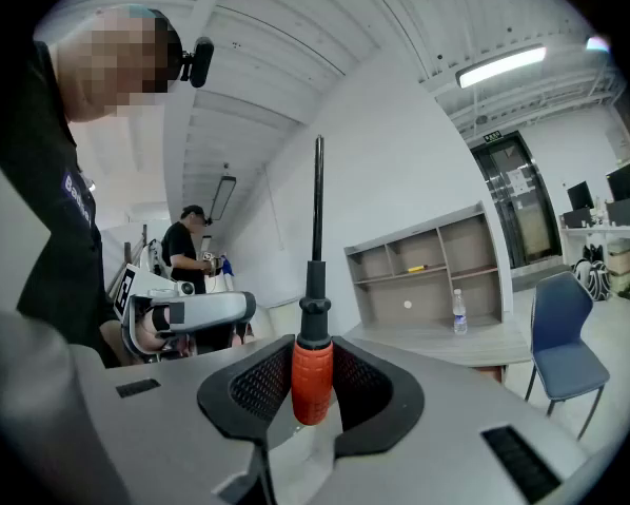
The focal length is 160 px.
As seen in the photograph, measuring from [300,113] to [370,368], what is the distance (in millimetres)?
1949

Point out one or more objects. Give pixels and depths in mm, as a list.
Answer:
- red-and-black screwdriver [315,286]: 93 mm

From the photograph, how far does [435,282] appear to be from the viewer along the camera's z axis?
80.9 cm

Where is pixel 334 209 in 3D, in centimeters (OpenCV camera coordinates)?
(16.3, -36.2, 130.0)

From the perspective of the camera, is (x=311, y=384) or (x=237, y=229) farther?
(x=237, y=229)

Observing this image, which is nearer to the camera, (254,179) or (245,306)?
(245,306)

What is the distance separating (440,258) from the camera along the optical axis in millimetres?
778

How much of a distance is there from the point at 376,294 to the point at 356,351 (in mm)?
1134

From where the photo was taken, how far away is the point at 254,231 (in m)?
2.425

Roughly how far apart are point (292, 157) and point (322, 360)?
1942 millimetres

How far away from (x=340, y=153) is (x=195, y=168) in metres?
1.874

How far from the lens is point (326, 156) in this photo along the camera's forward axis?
51.46 inches

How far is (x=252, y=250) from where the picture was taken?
2.542 m

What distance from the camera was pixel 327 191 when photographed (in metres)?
1.339

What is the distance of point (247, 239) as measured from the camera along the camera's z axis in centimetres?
267.8

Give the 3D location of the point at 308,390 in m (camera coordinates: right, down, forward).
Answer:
(-0.004, 0.085, 0.079)

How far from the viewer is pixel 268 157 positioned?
1.945 m

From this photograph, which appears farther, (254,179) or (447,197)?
(254,179)
